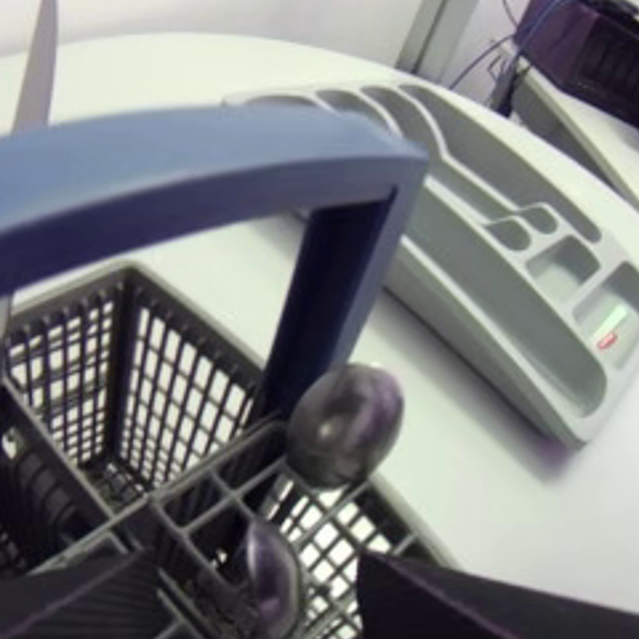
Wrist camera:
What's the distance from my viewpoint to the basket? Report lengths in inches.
I'd estimate 9.2 inches.

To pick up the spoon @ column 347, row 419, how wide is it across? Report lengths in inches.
1.0 inches wide.

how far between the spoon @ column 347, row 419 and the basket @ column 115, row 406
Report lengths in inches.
Straight line: 4.7 inches.

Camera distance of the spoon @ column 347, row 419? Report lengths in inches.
Approximately 5.6 inches.

